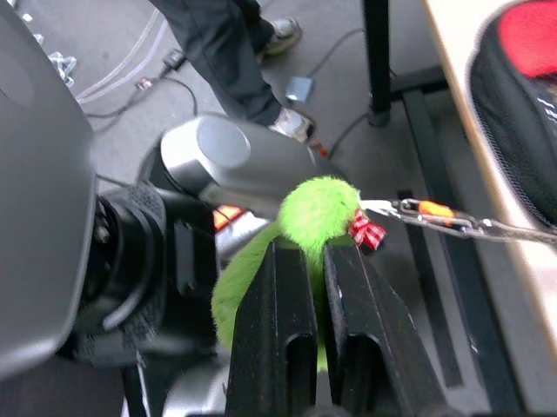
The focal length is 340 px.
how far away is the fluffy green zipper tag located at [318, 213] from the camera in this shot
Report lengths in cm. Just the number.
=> 9.0
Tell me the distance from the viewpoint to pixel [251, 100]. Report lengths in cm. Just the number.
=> 102.6
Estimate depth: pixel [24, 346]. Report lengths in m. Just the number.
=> 0.118
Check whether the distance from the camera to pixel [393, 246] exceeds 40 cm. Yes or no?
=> Yes
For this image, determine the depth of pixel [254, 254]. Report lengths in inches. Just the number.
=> 4.0
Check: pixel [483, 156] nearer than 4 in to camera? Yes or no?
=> No
